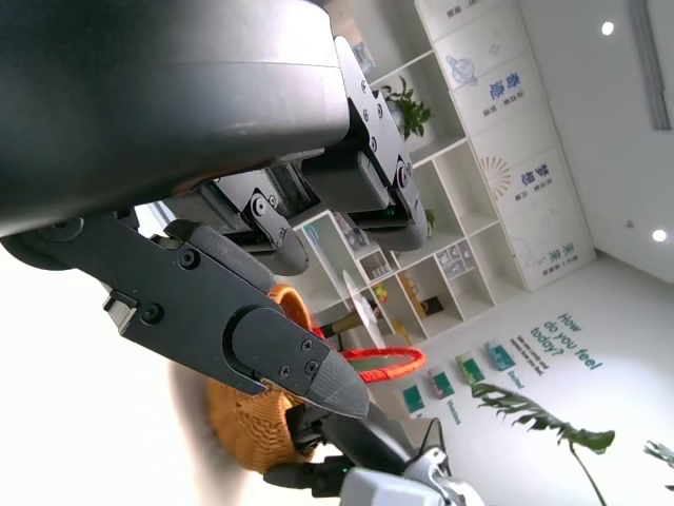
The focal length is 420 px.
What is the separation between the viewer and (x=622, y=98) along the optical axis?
2529mm

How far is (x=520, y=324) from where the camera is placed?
3.521 m

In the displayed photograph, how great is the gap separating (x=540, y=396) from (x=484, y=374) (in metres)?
0.485

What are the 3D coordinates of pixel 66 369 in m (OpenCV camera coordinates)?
(-0.201, 0.085, 0.301)

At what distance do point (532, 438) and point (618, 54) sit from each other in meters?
2.384

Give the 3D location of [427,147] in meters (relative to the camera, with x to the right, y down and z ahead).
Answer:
(0.691, -0.872, 3.428)

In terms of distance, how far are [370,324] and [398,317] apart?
4.438 feet

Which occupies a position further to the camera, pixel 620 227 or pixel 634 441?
pixel 620 227

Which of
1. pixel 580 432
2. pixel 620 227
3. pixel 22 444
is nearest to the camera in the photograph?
pixel 22 444

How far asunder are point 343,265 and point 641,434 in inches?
92.81

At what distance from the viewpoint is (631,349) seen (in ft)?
9.195

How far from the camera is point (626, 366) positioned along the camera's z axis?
2.721 m

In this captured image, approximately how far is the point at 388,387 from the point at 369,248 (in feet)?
3.970

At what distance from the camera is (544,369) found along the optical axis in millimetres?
3027

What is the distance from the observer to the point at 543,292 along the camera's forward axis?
12.088ft

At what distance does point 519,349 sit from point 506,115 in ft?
6.067

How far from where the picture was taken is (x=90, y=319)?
1.144 feet

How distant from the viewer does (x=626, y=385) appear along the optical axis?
8.579 feet

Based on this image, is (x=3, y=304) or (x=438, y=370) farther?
(x=438, y=370)

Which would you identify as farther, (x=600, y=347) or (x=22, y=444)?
(x=600, y=347)

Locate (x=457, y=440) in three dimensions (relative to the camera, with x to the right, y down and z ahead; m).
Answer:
(0.803, 1.311, 2.909)

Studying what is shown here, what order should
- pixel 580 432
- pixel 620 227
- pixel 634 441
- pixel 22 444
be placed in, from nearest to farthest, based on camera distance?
pixel 22 444 < pixel 580 432 < pixel 634 441 < pixel 620 227

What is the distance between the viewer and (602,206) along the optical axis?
3260 millimetres
